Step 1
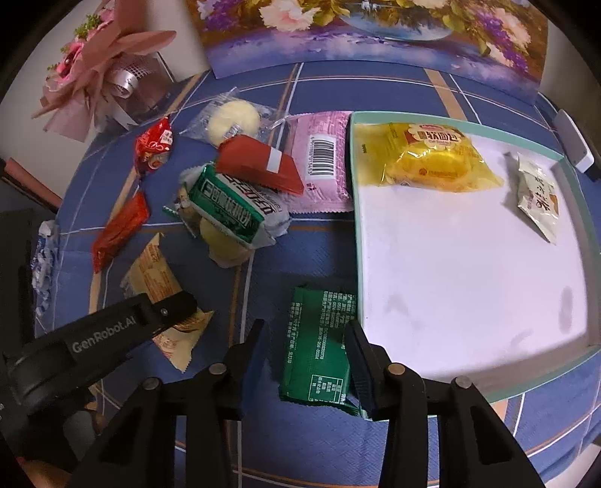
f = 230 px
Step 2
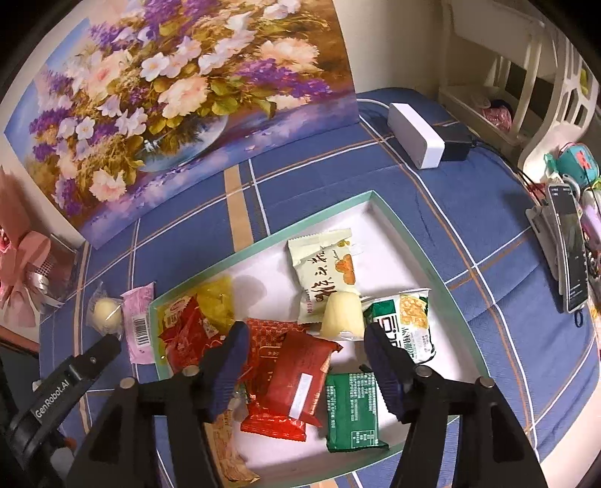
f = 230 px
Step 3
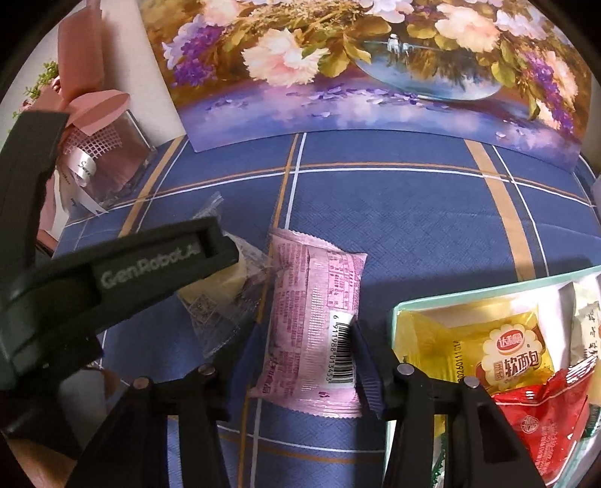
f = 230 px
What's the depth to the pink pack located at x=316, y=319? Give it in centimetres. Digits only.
10.9
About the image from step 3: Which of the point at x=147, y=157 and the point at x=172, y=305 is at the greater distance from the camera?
point at x=147, y=157
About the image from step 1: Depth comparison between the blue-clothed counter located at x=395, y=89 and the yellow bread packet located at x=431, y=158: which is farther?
blue-clothed counter
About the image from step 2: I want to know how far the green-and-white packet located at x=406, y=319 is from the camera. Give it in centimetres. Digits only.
17.0
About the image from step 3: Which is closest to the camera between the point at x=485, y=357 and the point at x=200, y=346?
point at x=485, y=357
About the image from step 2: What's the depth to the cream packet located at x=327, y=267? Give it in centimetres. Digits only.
21.3
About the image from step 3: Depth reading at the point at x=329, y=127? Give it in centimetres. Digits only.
22.7
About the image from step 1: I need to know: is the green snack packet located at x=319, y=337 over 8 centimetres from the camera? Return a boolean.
True
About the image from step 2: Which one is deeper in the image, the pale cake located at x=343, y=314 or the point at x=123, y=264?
point at x=123, y=264
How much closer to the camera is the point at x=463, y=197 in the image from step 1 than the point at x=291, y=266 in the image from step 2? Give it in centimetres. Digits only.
8.7
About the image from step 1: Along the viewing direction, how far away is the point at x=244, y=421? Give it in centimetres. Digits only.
14.0
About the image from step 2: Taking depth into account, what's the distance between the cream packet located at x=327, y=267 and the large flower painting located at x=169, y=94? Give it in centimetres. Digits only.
31.4
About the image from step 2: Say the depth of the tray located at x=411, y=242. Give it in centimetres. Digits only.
20.1
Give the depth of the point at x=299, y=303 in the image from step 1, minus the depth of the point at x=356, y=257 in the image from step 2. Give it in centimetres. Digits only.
-9.8
